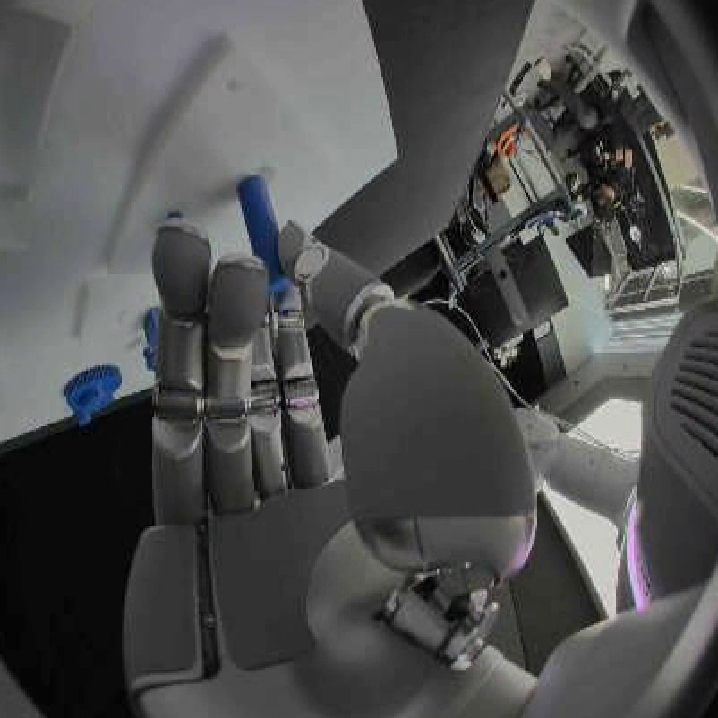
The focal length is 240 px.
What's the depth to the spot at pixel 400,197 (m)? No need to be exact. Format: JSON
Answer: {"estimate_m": 0.27}
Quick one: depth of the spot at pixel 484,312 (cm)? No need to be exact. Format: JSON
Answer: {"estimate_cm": 110}
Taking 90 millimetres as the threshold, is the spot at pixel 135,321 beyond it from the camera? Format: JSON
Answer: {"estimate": true}
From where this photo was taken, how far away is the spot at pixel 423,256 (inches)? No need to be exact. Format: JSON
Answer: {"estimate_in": 49}
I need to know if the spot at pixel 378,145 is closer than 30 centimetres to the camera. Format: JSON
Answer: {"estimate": true}
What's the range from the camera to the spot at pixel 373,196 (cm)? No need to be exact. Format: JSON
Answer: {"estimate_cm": 23}
